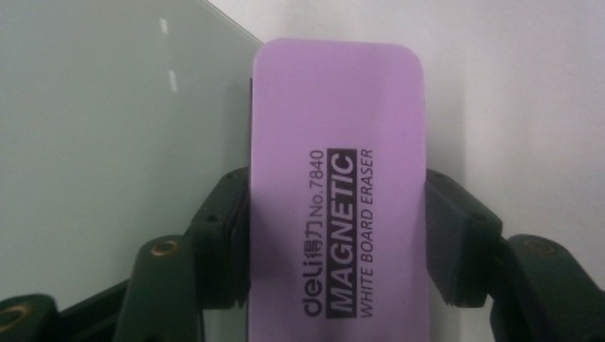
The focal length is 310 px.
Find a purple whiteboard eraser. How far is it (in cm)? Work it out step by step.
Pixel: (338, 289)
Endpoints: (250, 190), (423, 190)
Span in pixels = 423 - 250 = 173 px
Actual span ≈ 4.7 cm
Depth = focal length * actual span / span in pixels = 310 * 4.7 / 173 = 8.4 cm
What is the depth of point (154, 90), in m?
0.088
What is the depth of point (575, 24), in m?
0.131
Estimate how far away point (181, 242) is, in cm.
6.8
